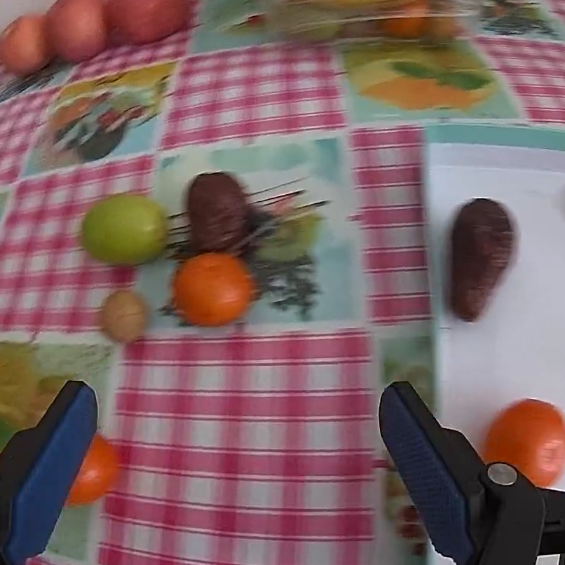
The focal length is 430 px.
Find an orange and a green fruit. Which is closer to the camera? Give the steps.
Orange: at (211, 286), depth: about 18.8 cm
Green fruit: at (125, 226), depth: about 21.3 cm
Depths: 18.8 < 21.3
Closer to the camera: orange
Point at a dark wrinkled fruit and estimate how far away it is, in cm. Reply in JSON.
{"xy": [484, 238], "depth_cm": 16.2}
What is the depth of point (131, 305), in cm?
20.4
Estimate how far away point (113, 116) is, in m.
0.31
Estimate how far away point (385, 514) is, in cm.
14.9
